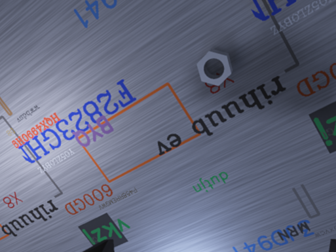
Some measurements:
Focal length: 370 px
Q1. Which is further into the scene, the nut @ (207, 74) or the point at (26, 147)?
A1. point at (26, 147)

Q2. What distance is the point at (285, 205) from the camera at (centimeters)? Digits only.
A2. 21.7

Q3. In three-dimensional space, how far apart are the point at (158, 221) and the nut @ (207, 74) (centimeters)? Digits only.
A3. 10.5

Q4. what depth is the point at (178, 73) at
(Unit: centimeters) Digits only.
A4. 20.5

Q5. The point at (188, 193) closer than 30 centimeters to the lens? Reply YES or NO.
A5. YES.

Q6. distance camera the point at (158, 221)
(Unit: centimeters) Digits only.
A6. 24.3

